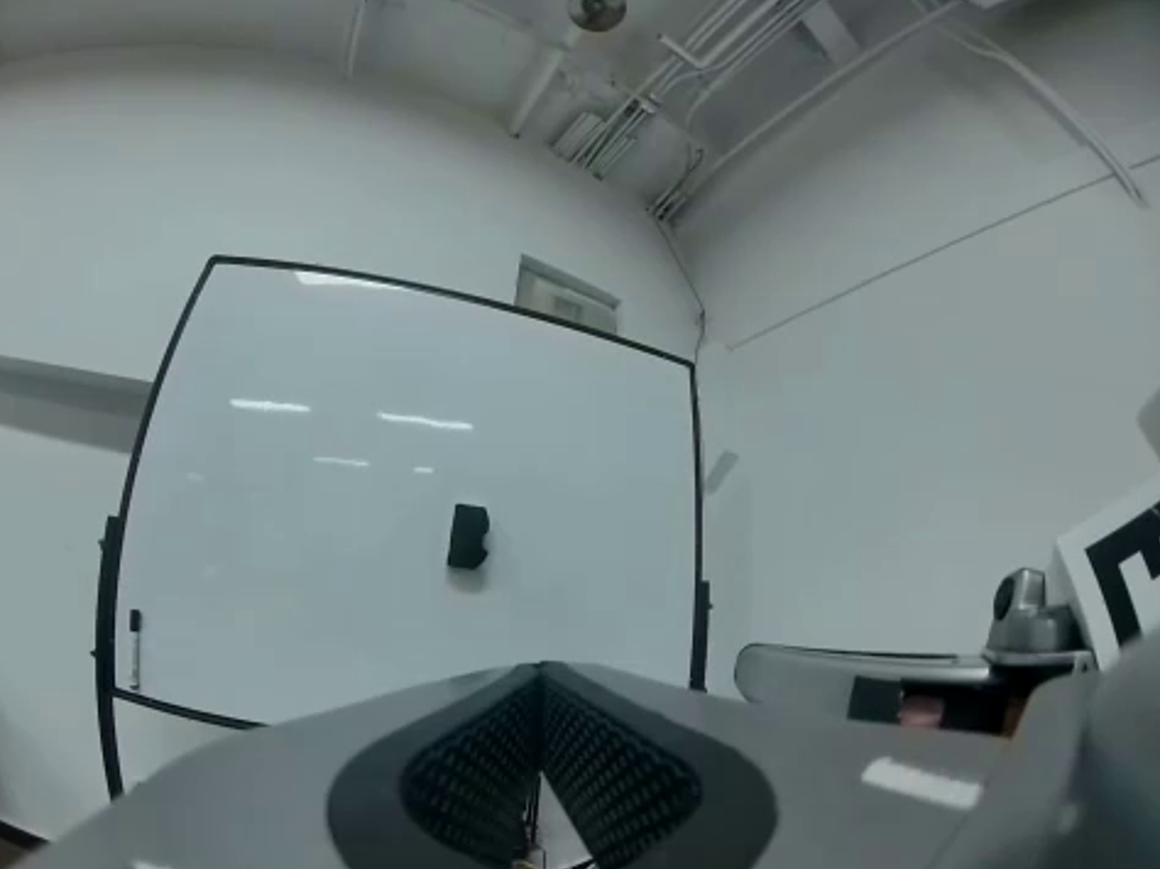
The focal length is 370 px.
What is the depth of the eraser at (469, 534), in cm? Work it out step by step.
True size ≈ 11.0 cm
Edge pixels: (465, 568), (473, 505)
Size in pixels = √((473 − 465)² + (568 − 505)²) = 64 px
Depth = focal length × true size ÷ size in pixels = 370 × 11.0 ÷ 64 = 63.6 cm
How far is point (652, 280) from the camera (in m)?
1.648
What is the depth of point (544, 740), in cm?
9.7
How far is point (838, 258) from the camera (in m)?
1.157
